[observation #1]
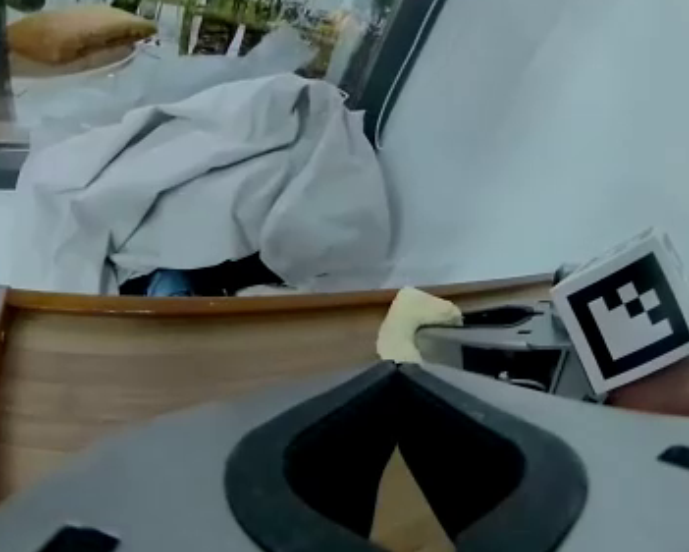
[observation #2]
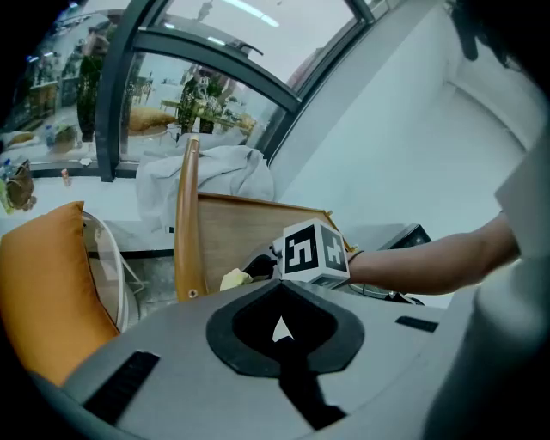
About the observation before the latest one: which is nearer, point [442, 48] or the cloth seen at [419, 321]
The cloth seen at [419, 321]

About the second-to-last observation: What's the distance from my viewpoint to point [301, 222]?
About 39.0 centimeters

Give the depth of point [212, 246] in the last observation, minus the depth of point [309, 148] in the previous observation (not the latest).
-14.2 centimeters

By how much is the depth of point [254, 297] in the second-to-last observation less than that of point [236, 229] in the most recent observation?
10.1 centimeters

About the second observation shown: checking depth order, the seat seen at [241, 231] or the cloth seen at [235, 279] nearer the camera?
The cloth

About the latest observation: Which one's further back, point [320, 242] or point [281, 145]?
Point [281, 145]

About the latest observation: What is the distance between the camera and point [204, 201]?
About 31.2 centimeters

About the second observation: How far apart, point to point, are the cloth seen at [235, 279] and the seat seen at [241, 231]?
About 13.9 centimeters

